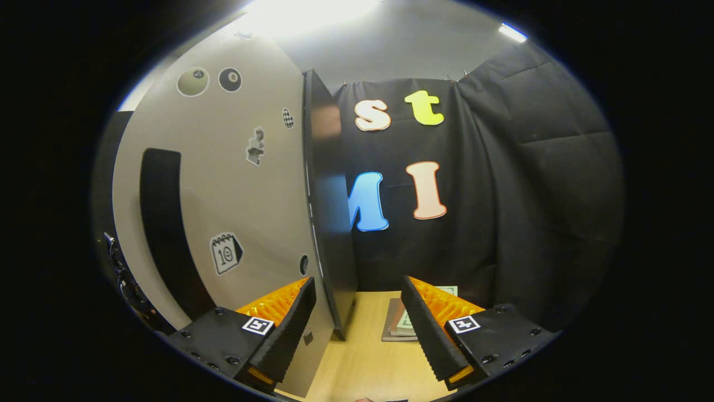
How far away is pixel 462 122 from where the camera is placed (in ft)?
2.524

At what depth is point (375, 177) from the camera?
87.7 cm

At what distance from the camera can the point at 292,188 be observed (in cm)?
30.0

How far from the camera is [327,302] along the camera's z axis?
1.306 ft

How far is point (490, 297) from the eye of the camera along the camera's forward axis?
54.8 cm

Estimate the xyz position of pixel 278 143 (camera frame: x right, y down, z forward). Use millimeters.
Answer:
(-131, -114, 258)

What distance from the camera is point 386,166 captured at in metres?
0.875

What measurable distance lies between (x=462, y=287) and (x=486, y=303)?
0.588ft

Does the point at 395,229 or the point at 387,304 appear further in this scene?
the point at 395,229

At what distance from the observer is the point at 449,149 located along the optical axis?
0.819 metres

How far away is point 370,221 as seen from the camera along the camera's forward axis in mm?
873

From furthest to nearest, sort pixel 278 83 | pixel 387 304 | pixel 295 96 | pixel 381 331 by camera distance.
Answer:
pixel 387 304
pixel 381 331
pixel 295 96
pixel 278 83

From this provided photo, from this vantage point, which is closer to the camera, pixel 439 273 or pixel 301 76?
pixel 301 76

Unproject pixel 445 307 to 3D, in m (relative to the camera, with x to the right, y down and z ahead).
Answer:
(0.054, 0.072, 0.085)

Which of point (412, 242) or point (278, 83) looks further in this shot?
point (412, 242)

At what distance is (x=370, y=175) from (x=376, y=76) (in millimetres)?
863

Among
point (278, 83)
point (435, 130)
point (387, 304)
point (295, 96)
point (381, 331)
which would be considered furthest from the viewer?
point (435, 130)

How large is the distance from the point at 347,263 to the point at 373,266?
0.348m

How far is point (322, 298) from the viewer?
37.4cm

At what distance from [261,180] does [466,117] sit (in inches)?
41.09

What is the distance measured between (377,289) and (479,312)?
3.076 feet

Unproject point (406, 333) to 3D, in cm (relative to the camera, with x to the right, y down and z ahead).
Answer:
(13.1, 39.5, 35.7)

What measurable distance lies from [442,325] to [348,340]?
569mm
